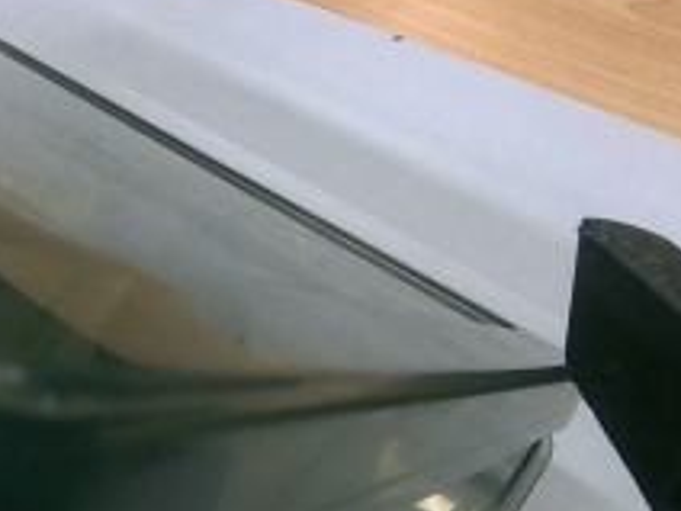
Prompt: Distance from the surface at column 300, row 91 to the surface at column 207, row 59?
Response: I'd say 4.4 cm.

Prompt: If I'm looking through this camera, how far away is the surface at column 265, row 188?
Response: 22.9 cm, roughly.

Prompt: At what distance from the camera does the surface at column 351, row 242 appear?
Response: The surface at column 351, row 242 sits about 21.2 cm away.

Prompt: In this picture, how far from the camera is the surface at column 300, row 91?
Response: The surface at column 300, row 91 sits about 25.1 cm away.

Prompt: For my depth test, please say which of the surface at column 207, row 59 and the surface at column 428, row 220 is the farther object.
Response: That would be the surface at column 207, row 59.

Prompt: What depth does the camera see the surface at column 277, row 88 at?
Response: Around 25.4 cm.

